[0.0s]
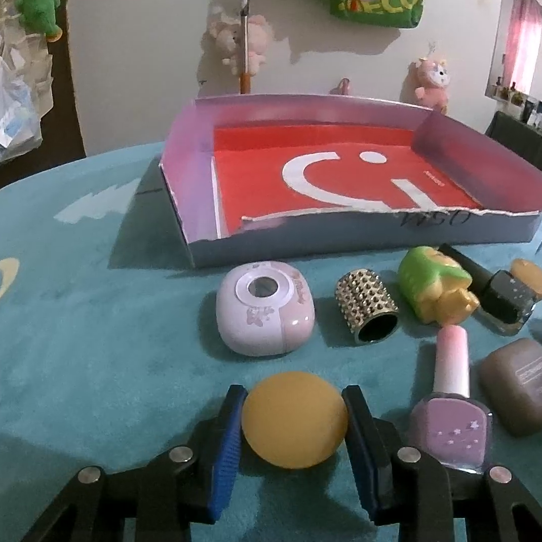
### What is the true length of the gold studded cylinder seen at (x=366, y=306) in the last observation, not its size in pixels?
~3.8 centimeters.

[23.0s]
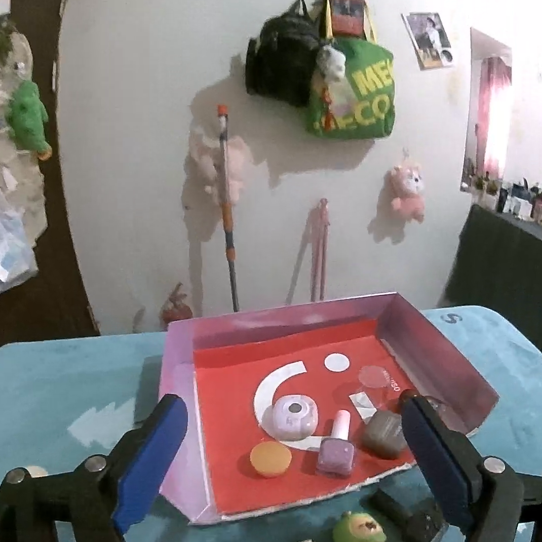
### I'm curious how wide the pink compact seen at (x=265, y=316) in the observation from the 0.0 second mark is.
~4.5 centimeters.

